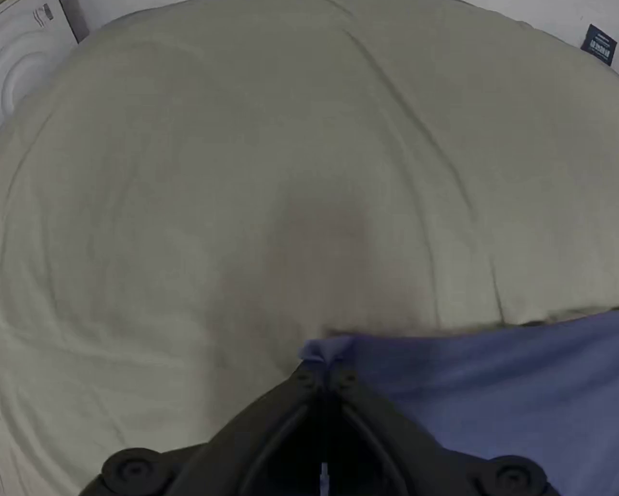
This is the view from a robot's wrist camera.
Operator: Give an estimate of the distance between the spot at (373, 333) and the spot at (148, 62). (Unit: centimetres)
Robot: Close to 39.8 cm.
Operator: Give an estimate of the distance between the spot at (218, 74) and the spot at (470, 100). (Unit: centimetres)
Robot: Close to 23.0 cm.
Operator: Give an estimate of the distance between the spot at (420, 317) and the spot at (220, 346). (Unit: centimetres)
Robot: Close to 8.9 cm.
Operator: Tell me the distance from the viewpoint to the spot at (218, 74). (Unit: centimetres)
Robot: It's 21.6 cm away.
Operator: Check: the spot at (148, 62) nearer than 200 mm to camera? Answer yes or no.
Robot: No.
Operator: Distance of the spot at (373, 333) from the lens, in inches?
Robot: Somewhere near 4.4 in.
